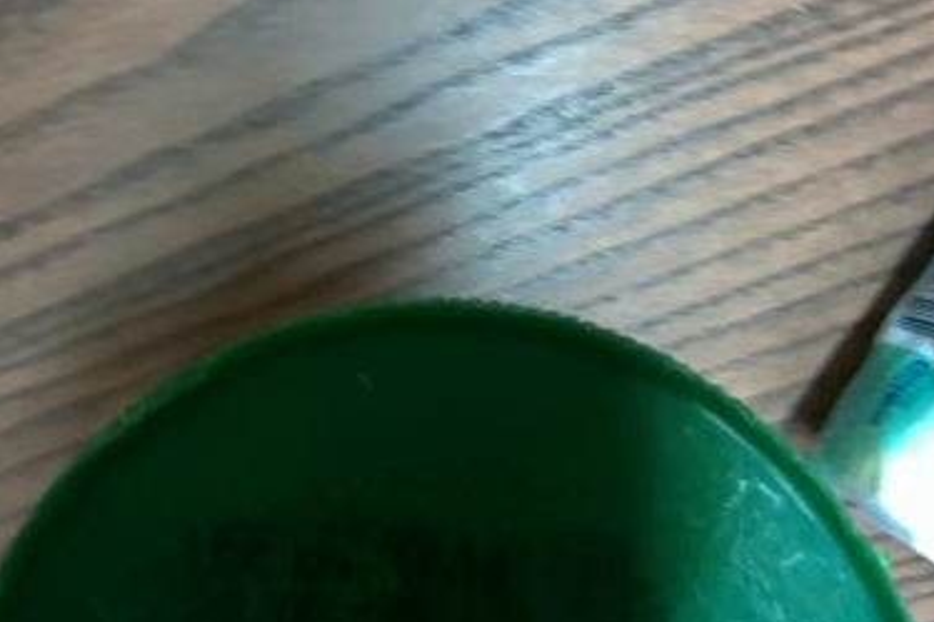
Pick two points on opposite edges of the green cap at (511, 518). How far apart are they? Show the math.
Actual span ≈ 5.9 cm
Edge pixels: (31, 518), (847, 518)
Span in the image = 847 - 31 = 816 px
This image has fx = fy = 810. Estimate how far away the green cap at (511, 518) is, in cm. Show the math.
Depth = focal length * actual span / span in the image = 810 * 5.9 / 816 = 5.9 cm
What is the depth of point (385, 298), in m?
0.15
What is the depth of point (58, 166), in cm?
14.6
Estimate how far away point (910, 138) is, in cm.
15.5
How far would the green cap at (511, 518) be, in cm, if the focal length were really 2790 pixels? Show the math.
Depth = focal length * actual span / span in the image = 2790 * 5.9 / 816 = 20.2 cm
